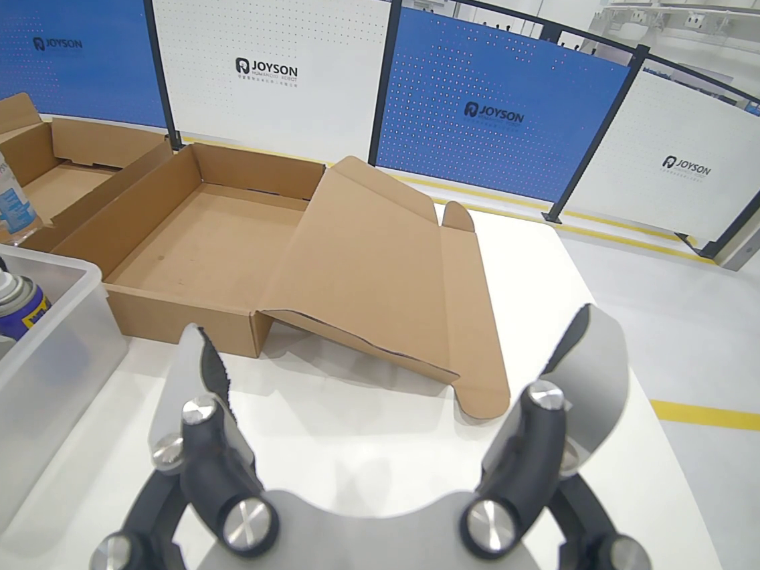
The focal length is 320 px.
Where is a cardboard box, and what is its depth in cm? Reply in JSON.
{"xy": [226, 241], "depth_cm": 43.1}
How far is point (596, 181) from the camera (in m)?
2.272
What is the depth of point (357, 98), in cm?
208.6
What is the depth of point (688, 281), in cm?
213.3
